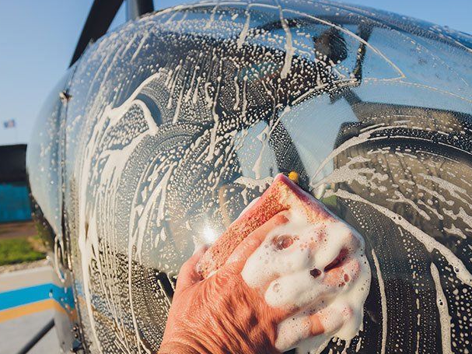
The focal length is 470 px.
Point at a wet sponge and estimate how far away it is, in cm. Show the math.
Pixel: (258, 217)
Edge pixels: (197, 264), (303, 191)
Size in pixels = sqrt((303 - 197)**2 + (264 - 191)**2) = 129 px
True size ~ 11.0 cm
Distance = focal length * true size / size in pixels = 470 * 11.0 / 129 = 40.1 cm
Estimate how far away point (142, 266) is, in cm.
49.1
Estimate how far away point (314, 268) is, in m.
0.37
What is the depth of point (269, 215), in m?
0.40
